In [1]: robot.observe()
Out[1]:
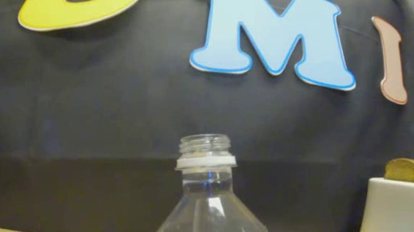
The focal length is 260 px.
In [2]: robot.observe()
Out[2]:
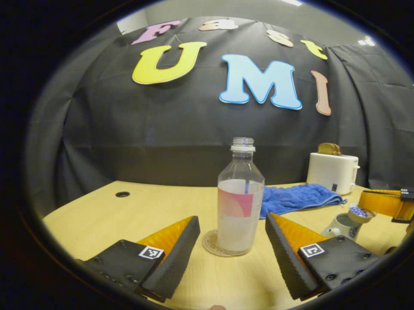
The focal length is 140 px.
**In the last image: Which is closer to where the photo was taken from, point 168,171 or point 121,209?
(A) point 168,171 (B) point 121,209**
B

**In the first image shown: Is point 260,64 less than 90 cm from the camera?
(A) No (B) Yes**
B

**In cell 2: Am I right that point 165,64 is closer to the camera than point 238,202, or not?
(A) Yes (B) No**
B

